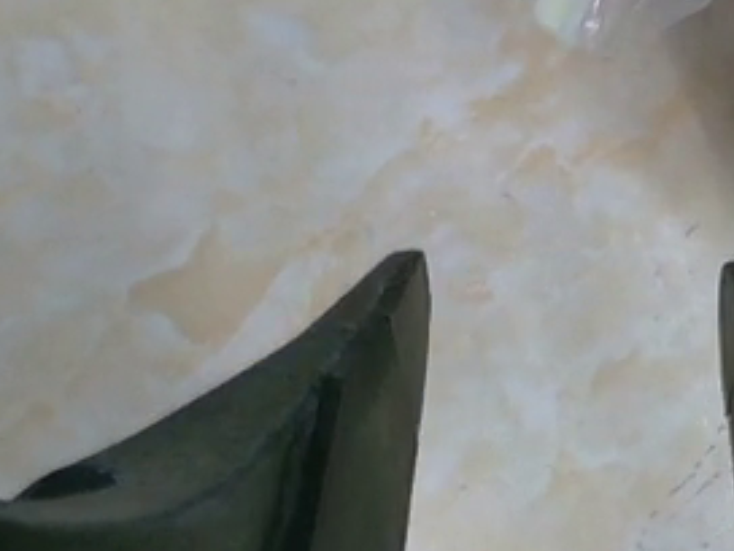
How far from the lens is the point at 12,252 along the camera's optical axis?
0.312m

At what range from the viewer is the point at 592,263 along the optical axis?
0.324 m

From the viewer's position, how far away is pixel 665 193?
0.327 metres

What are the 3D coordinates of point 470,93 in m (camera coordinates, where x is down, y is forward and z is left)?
(-0.056, 0.323, -0.032)

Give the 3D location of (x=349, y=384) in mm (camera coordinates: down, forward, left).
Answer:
(10, 103, 1)

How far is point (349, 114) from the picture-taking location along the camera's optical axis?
0.320 metres

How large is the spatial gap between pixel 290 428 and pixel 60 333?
0.766 ft

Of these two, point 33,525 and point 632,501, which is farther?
point 632,501

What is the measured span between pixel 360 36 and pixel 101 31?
0.074 metres

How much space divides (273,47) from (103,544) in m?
0.277

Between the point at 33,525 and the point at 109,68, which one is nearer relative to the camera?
the point at 33,525

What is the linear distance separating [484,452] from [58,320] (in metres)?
0.125

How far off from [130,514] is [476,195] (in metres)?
0.262

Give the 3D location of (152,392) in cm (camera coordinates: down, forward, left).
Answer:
(3.1, 31.4, 5.8)

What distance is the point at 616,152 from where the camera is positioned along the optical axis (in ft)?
1.068

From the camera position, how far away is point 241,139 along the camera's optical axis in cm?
31.8

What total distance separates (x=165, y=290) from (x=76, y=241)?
28 millimetres

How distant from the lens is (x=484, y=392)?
32.1 cm

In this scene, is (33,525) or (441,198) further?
(441,198)

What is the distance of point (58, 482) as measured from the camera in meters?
0.083

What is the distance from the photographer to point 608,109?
326 mm
